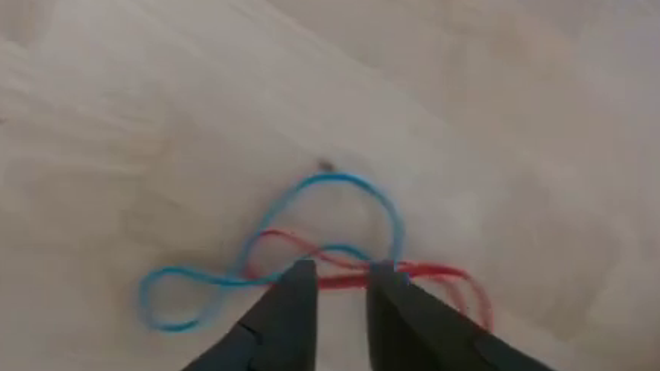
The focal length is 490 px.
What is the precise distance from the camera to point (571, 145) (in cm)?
18.5

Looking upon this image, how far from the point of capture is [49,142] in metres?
0.134

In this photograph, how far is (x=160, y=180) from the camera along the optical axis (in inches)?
5.68

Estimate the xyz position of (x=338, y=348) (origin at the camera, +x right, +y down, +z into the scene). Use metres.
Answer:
(0.003, 0.056, 0.168)

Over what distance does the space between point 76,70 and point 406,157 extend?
0.104 meters

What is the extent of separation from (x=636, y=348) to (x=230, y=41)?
0.199m

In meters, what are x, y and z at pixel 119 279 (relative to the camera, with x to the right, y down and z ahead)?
(-0.064, 0.028, 0.144)

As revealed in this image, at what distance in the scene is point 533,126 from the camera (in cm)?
17.9

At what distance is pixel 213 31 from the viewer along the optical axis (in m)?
0.143

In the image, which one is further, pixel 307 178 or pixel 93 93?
pixel 307 178

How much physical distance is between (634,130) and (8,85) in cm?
21.2

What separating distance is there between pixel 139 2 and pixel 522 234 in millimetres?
150

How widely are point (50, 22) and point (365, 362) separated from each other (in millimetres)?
145

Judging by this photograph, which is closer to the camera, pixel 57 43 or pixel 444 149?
pixel 57 43

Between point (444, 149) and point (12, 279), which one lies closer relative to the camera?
point (12, 279)

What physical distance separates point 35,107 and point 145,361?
0.083 meters

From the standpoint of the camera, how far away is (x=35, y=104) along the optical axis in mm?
132

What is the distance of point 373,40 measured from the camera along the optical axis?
0.518 feet

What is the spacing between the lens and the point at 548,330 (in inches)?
7.59

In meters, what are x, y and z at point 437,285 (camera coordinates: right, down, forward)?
(0.038, 0.035, 0.176)

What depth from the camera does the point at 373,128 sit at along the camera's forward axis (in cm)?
16.2
